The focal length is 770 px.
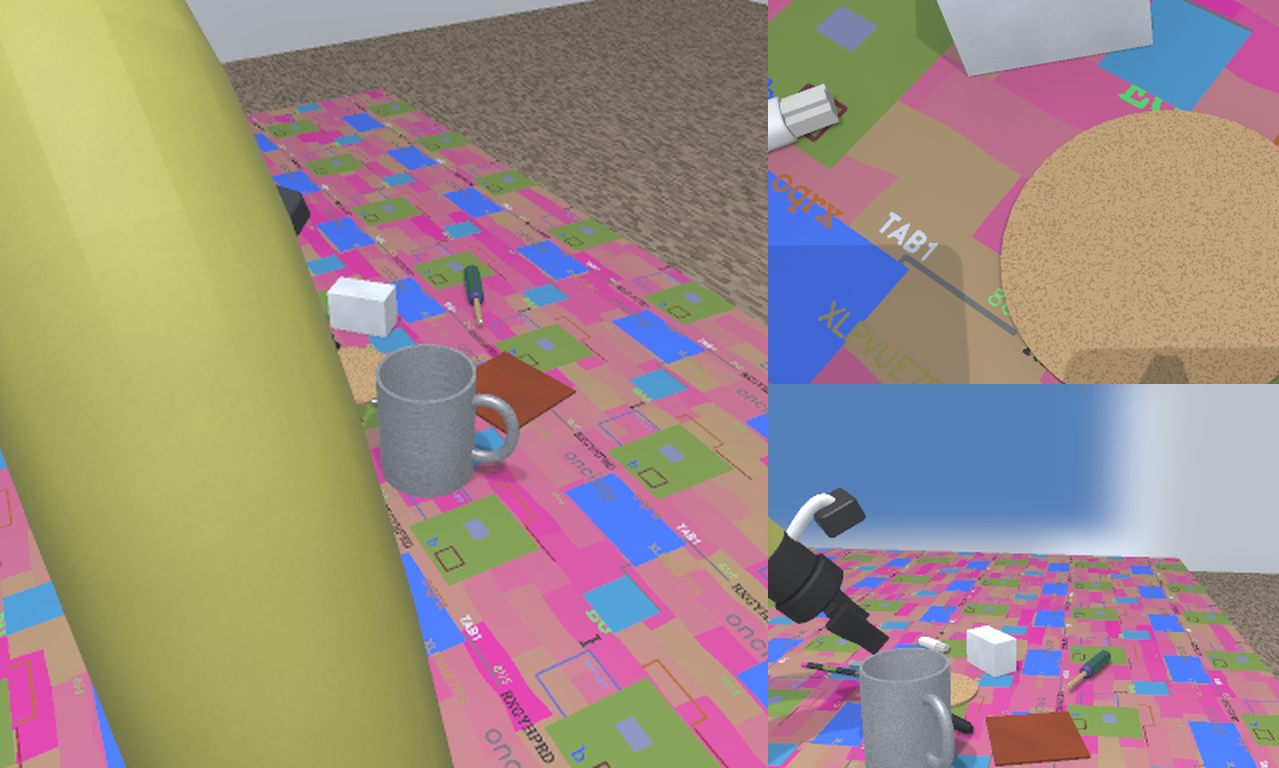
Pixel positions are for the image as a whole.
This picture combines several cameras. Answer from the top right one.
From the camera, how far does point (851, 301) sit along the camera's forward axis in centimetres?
23.5

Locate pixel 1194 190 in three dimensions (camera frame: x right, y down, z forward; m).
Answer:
(0.050, -0.001, 0.226)

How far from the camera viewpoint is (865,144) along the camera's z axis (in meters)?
0.26

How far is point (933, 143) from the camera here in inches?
10.13

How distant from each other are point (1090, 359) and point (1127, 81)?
9.6cm

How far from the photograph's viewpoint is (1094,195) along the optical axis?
9.11 inches

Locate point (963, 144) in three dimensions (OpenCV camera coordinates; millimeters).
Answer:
(-19, -15, 255)

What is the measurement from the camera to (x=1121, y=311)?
212 millimetres

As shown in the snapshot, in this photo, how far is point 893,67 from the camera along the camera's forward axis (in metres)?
0.28

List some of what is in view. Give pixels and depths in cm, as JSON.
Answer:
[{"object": "coaster", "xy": [1168, 264], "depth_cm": 21.6}]

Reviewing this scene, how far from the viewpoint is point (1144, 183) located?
230 mm

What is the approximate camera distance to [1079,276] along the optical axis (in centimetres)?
21.9
